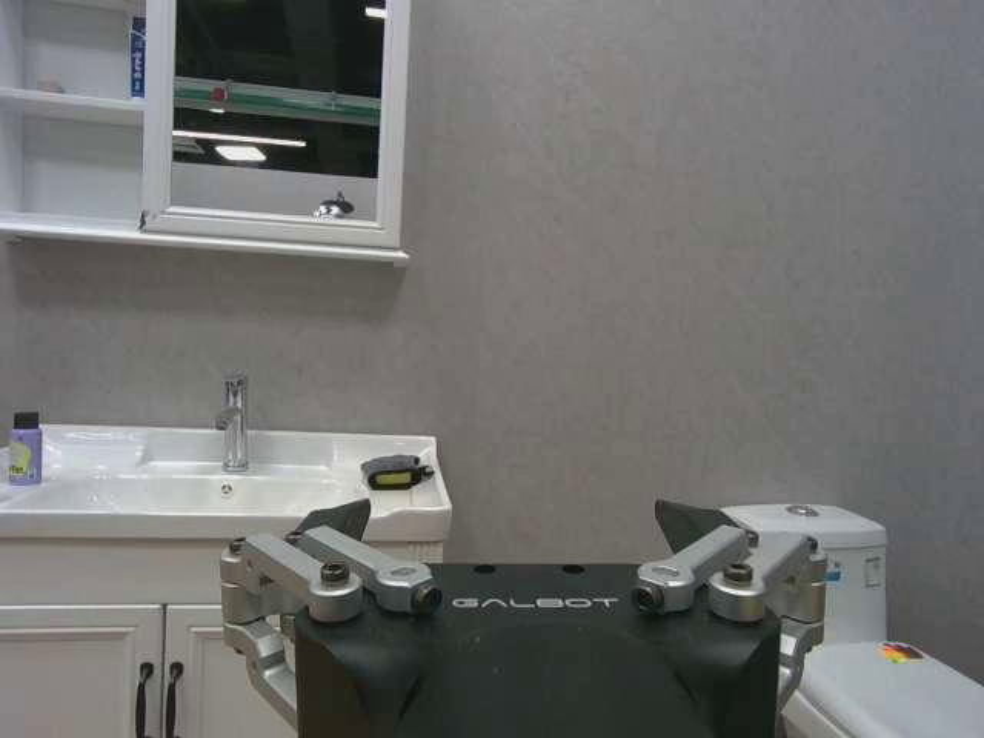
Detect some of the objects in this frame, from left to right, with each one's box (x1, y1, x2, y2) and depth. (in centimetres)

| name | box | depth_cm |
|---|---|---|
| white sink | [0, 424, 452, 541] | 107.0 |
| white vanity cabinet | [0, 0, 411, 264] | 115.9 |
| blue toothpaste box | [129, 15, 146, 98] | 112.9 |
| chrome faucet | [215, 374, 249, 474] | 115.9 |
| black yellow tape measure | [361, 455, 434, 490] | 109.1 |
| white toilet | [723, 504, 984, 738] | 113.6 |

